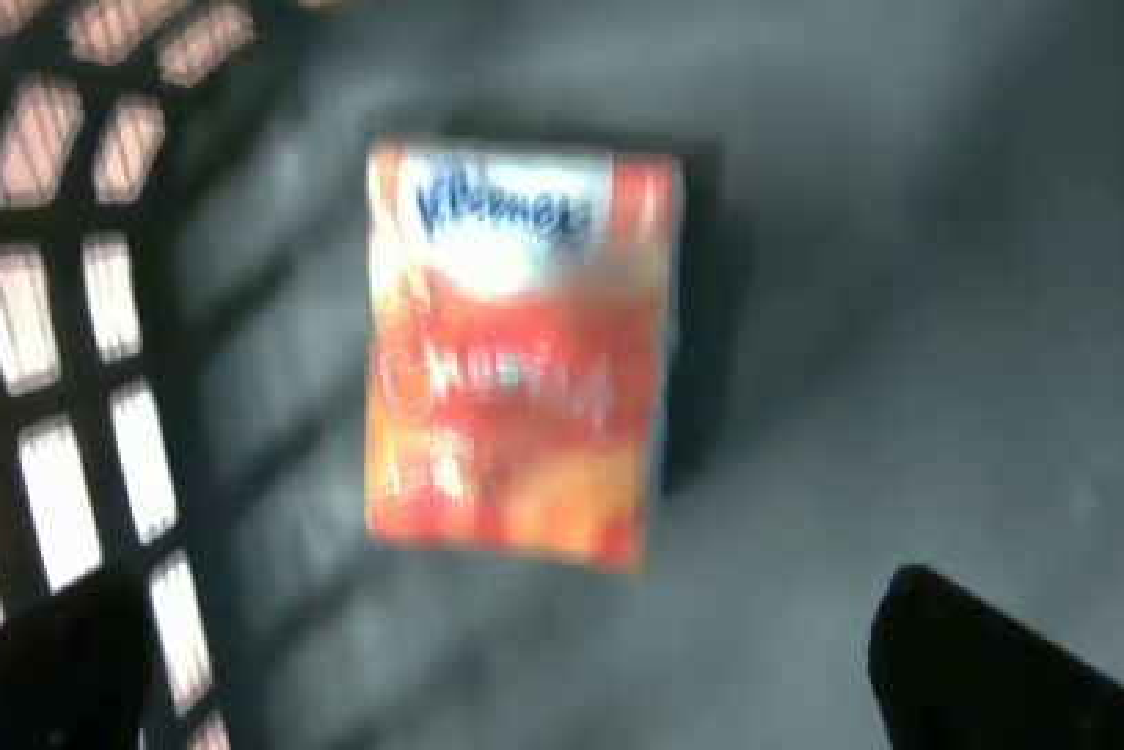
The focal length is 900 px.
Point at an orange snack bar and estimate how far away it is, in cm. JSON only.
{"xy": [524, 246], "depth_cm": 15.1}
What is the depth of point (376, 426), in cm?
15.9
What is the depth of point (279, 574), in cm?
19.5
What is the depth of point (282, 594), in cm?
19.6
